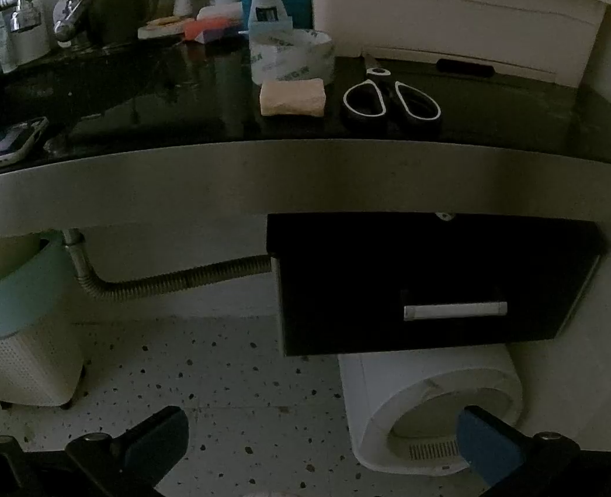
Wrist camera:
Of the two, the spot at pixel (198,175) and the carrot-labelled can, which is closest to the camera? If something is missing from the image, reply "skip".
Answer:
skip
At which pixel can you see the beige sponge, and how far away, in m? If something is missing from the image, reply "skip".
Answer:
(292,99), 0.34m
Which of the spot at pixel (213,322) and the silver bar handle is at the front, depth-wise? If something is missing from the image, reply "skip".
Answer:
silver bar handle
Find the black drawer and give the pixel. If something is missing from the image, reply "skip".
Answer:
(429,280)
